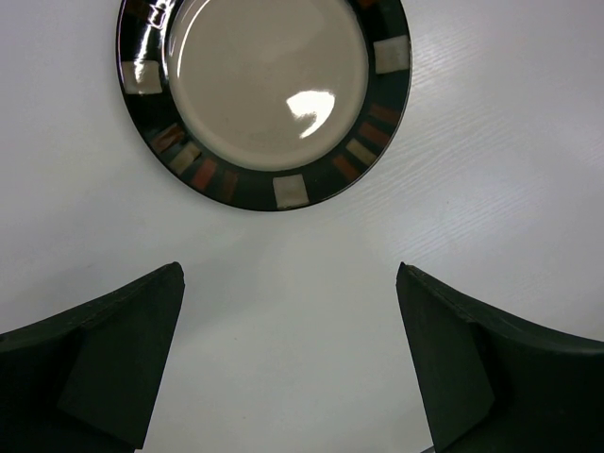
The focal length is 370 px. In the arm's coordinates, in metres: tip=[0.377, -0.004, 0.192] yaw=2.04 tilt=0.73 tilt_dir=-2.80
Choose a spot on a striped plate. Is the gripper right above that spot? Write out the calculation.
Striped plate: pixel (265, 90)
Where the gripper would land: (274, 217)
Offset right in the picture ≈ -0.006 m
Offset up in the picture ≈ 0.105 m
Picture right, in the arm's axes = (cos(yaw), sin(yaw)) = (cos(2.04), sin(2.04)) = (-0.452, 0.892)
Picture up, in the arm's axes = (-sin(yaw), cos(yaw)) = (-0.892, -0.452)
Move = offset right · picture right + offset up · picture up = -0.006 · (-0.452, 0.892) + 0.105 · (-0.892, -0.452) = (-0.091, -0.053) m
Target = tip + move = (0.377, -0.004) + (-0.091, -0.053) = (0.286, -0.057) m
Length of the move = √((-0.091)² + (-0.053)²) = 0.105 m
Lined up (within 0.02 m)? 0.105 ≥ 0.02, so no
